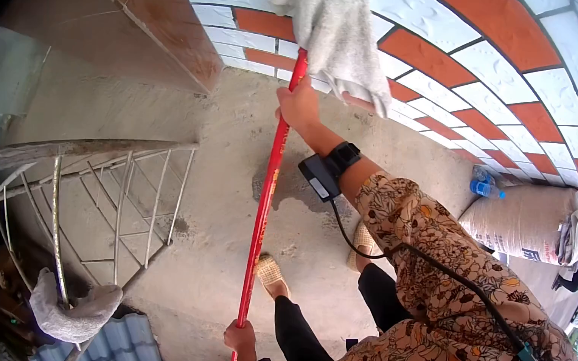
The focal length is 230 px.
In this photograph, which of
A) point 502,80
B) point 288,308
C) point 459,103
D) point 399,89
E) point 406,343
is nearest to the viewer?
point 406,343

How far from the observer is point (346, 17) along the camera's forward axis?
11.35 inches

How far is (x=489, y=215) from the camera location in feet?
2.770

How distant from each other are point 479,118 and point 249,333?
85.3cm

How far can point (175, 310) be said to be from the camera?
0.982 metres

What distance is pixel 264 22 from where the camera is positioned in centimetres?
42.2

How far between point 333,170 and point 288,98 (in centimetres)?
13.9

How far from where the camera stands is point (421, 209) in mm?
248

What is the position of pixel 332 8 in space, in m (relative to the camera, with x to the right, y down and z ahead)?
(0.056, -0.246, 0.258)

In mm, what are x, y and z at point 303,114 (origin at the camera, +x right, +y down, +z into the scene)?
(22, -106, 361)

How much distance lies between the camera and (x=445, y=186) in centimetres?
96.9

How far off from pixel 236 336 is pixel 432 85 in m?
0.768

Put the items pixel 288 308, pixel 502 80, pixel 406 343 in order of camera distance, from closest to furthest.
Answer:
pixel 406 343 < pixel 502 80 < pixel 288 308

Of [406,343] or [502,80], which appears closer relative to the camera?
[406,343]

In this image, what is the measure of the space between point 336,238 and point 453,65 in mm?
777

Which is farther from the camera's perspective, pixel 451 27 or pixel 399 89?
pixel 399 89

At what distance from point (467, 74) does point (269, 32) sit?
44.5cm

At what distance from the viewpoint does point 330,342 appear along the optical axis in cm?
105.0

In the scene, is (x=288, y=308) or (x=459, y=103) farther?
(x=288, y=308)

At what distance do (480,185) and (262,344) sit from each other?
4.825 ft

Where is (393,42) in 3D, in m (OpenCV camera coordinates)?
(0.194, -0.272, 0.355)

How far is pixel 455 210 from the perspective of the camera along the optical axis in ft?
3.242

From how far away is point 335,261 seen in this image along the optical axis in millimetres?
944
